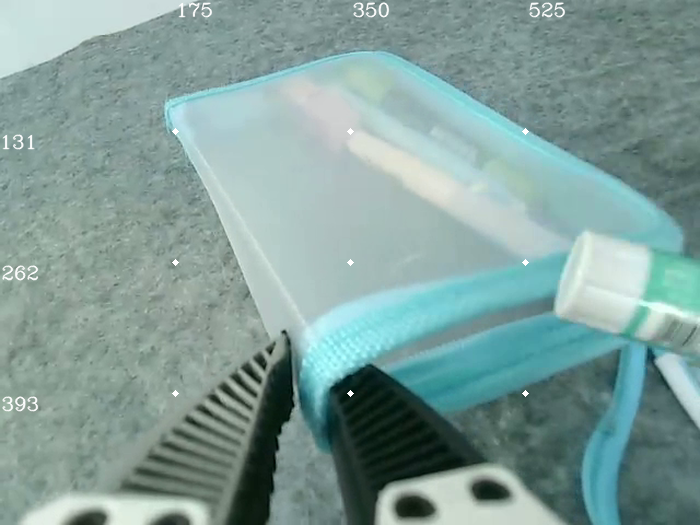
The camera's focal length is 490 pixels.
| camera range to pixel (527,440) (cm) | 16 |
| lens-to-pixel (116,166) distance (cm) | 28 |
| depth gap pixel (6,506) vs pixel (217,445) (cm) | 10 |
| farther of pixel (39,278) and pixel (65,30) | pixel (65,30) |
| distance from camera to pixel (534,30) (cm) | 26 |
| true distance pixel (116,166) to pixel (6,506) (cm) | 17 |
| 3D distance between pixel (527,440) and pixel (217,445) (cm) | 11 |
